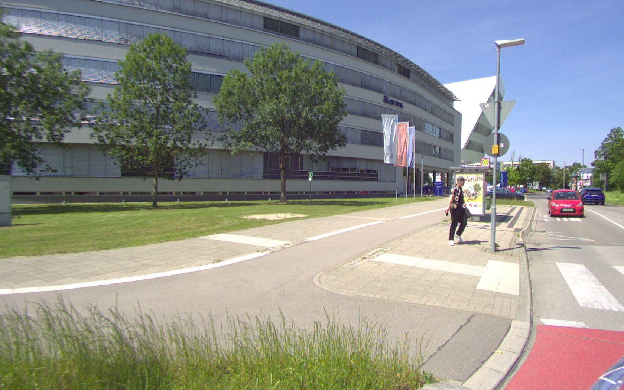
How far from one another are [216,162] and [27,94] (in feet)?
52.7

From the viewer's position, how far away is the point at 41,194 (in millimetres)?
29807

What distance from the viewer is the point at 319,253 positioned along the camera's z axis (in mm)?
8018

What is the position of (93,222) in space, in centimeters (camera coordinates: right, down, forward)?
(-775, 93, 1315)

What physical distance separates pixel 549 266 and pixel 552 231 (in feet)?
25.6

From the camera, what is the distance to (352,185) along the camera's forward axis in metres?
43.7

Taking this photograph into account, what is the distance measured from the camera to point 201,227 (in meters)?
11.7

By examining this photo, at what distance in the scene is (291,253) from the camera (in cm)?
804

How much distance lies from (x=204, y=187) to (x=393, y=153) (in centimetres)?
1741

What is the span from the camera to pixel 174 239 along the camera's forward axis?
9.61 meters

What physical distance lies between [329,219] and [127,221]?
24.5 ft

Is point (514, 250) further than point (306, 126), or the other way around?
point (306, 126)

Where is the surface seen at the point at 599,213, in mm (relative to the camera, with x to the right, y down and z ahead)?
(16880, 1064, 21484)

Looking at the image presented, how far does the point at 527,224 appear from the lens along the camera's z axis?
15.2 meters

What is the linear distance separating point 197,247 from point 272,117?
16944 mm

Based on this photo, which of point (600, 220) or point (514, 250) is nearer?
point (514, 250)

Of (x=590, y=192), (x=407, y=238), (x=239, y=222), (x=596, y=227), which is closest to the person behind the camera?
(x=407, y=238)

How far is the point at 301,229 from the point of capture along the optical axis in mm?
11711

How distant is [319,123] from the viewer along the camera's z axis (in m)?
24.0

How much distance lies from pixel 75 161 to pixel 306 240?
93.7 ft

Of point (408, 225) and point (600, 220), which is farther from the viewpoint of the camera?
point (600, 220)

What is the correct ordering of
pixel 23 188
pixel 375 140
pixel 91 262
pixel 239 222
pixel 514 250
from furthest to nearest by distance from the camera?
1. pixel 375 140
2. pixel 23 188
3. pixel 239 222
4. pixel 514 250
5. pixel 91 262

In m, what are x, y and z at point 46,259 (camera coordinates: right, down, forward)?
(-5.14, 1.19, 7.20)
